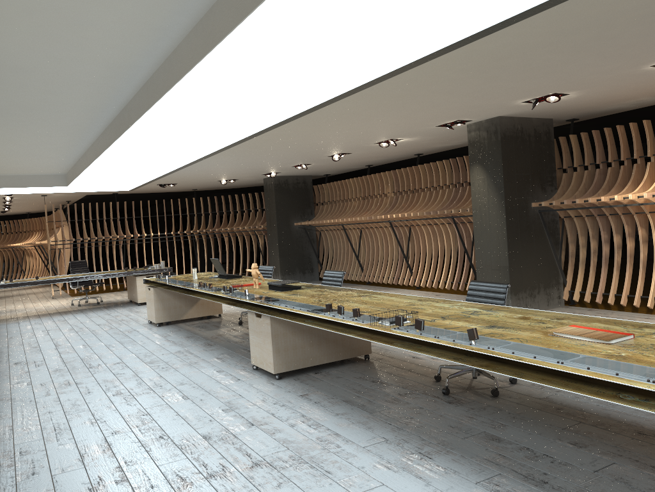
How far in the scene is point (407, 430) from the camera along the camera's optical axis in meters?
3.89

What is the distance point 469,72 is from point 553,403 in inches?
118

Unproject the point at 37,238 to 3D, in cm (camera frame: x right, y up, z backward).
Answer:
(-1109, -9, -2169)

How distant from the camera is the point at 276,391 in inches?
199

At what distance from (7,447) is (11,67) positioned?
2.78m

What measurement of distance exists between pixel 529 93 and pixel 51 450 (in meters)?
5.83

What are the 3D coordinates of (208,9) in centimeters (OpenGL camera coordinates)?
(-71, 134, -336)

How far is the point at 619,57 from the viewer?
5182 millimetres

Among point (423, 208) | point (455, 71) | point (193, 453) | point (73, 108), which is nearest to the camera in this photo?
point (193, 453)

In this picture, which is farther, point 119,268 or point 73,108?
point 119,268

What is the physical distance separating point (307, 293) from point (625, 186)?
4.78m

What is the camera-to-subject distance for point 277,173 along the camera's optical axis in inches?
540

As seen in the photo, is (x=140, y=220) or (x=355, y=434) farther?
(x=140, y=220)

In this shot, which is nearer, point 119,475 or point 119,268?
point 119,475

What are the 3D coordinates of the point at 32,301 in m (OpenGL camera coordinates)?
(-7.67, -1.70, -14.77)

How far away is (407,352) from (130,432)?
9.97 ft

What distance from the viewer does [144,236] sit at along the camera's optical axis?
52.1 ft

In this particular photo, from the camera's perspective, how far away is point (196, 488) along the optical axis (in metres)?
3.23

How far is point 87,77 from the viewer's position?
460cm

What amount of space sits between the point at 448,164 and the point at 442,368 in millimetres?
6364

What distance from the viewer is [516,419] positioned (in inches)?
155

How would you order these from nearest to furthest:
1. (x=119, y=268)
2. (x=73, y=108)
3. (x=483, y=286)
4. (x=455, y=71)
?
(x=483, y=286), (x=455, y=71), (x=73, y=108), (x=119, y=268)

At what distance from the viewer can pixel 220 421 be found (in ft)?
14.3
